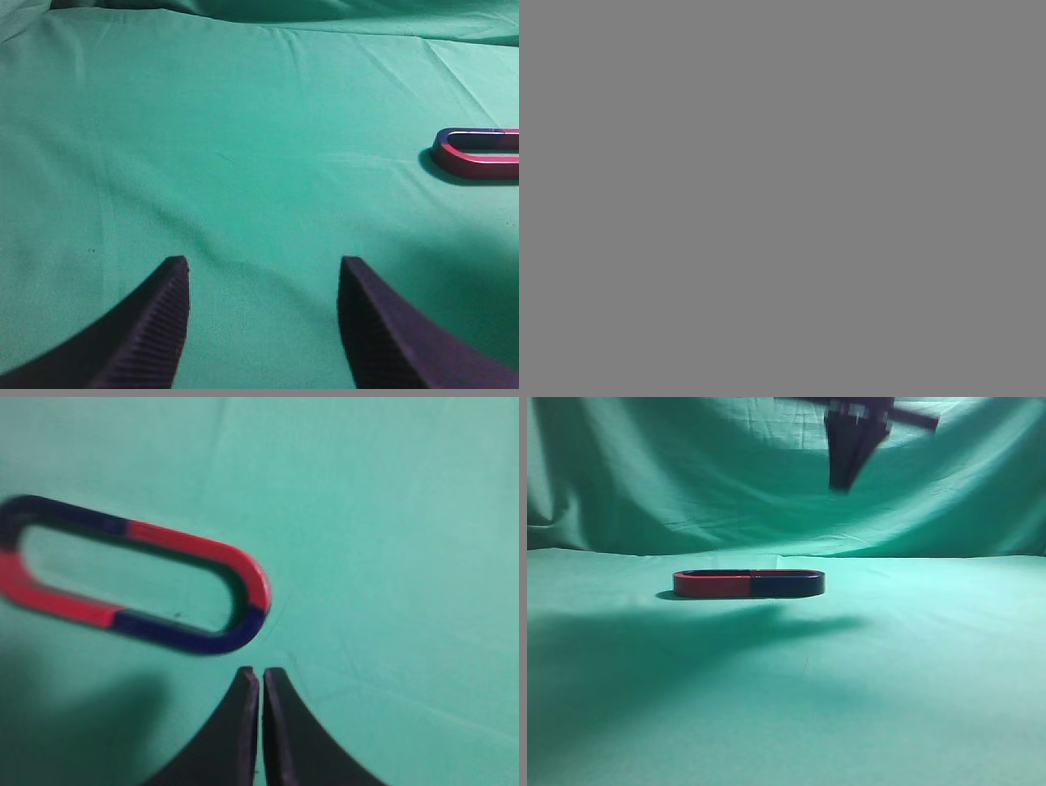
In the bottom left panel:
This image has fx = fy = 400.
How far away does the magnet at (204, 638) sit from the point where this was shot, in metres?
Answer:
It's roughly 0.278 metres from the lens.
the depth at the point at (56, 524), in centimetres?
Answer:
Looks like 29.3 centimetres.
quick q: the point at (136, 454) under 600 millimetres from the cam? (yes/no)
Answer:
yes
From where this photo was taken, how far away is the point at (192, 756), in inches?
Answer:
The camera is 2.8 inches from the point at (192, 756).
